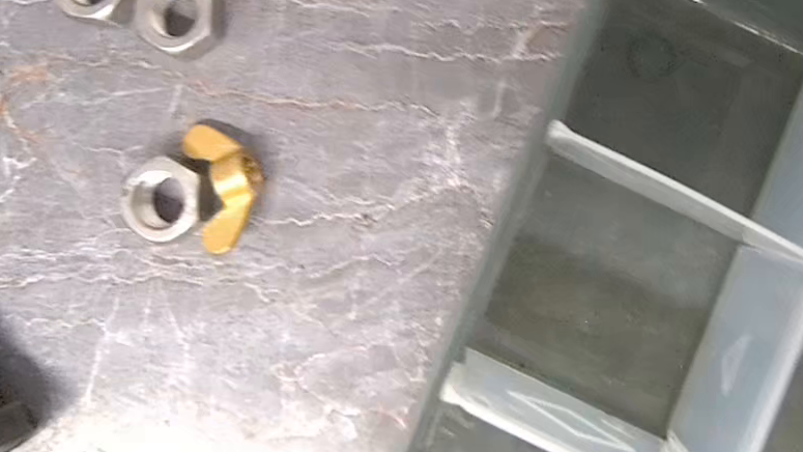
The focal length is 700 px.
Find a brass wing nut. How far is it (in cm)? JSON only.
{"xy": [232, 166], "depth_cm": 21.6}
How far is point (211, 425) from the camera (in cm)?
22.5
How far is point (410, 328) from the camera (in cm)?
22.5
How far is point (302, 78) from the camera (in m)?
0.229
